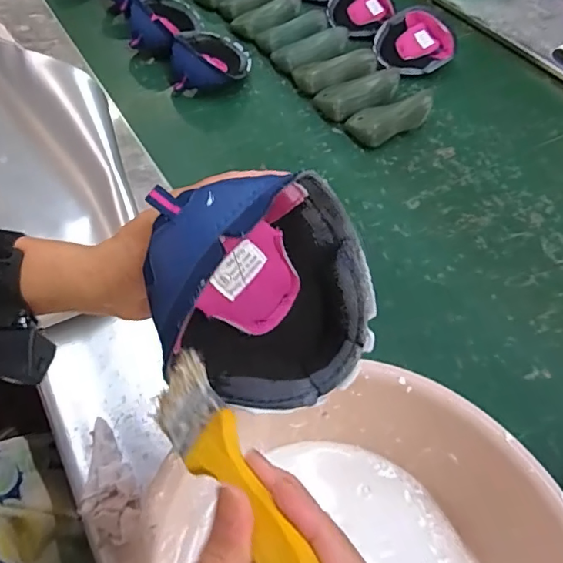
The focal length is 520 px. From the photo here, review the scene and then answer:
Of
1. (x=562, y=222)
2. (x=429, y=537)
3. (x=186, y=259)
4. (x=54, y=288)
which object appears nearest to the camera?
(x=186, y=259)

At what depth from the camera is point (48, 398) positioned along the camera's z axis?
1.632 ft

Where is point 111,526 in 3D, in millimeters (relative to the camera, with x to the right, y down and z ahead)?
(-142, 198, 443)

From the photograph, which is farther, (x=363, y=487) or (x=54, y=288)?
(x=363, y=487)

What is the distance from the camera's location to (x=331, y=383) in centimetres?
35.0

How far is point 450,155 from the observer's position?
86.4 cm

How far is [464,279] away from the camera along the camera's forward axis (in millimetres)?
717

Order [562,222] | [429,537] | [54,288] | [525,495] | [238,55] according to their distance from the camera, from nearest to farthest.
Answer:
[54,288] < [525,495] < [429,537] < [562,222] < [238,55]

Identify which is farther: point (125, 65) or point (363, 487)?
point (125, 65)

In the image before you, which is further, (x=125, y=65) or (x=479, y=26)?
(x=479, y=26)

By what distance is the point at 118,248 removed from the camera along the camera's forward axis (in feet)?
1.052

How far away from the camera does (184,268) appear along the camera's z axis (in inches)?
10.92

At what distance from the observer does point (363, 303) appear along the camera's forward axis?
1.121 ft

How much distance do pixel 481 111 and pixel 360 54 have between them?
0.238 meters

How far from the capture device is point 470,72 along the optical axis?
1.004 meters

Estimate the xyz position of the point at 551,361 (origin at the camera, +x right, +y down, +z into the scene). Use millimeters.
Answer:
(312, 88, 671)

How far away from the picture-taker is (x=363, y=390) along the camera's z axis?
0.461 m

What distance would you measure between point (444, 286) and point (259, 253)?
1.492 ft

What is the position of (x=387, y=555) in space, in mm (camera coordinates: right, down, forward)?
(84, 223, 482)

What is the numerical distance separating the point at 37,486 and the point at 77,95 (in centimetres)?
47.1

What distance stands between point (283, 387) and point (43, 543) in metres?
0.322

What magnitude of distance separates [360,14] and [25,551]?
3.494 feet

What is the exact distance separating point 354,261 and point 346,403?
0.589 ft
